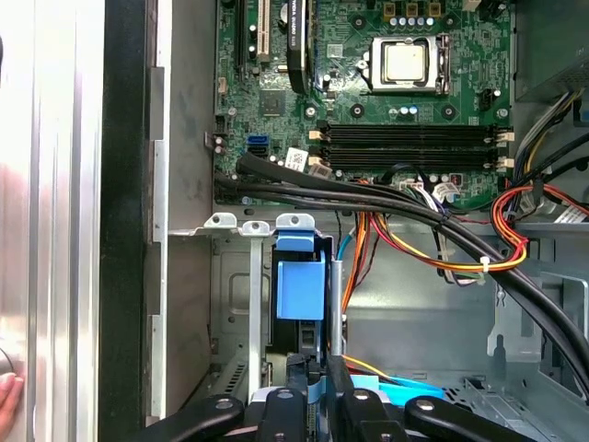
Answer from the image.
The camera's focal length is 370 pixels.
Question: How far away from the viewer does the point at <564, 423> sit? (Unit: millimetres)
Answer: 230

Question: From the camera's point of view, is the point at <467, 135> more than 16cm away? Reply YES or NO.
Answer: YES

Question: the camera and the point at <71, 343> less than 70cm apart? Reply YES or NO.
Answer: YES

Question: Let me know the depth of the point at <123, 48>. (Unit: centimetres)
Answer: 15.1

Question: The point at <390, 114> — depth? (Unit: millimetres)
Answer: 301

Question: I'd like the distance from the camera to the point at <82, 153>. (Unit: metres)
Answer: 0.334

